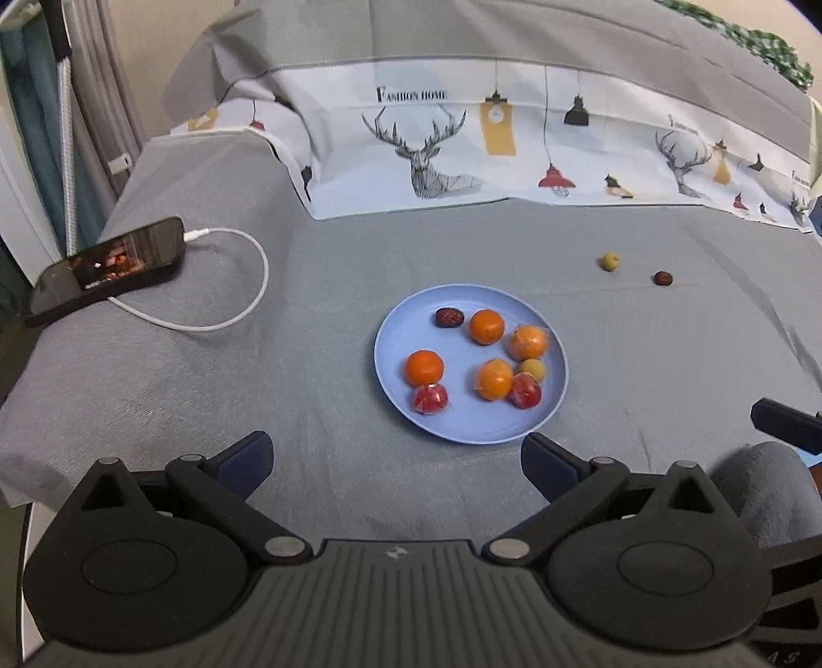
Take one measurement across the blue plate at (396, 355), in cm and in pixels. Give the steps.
Physical span ~ 20.2 cm
Edges: (376, 336), (565, 392)
Span in the image = sqrt((565 - 376)**2 + (392 - 336)**2) = 197 px
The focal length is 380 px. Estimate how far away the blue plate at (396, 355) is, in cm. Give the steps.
Depth = focal length * physical span / span in the image = 380 * 20.2 / 197 = 39.0 cm
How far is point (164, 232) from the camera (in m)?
0.274
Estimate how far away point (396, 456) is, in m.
0.336
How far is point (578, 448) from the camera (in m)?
0.336
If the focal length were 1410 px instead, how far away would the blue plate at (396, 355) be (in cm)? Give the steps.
Depth = focal length * physical span / span in the image = 1410 * 20.2 / 197 = 144.6 cm
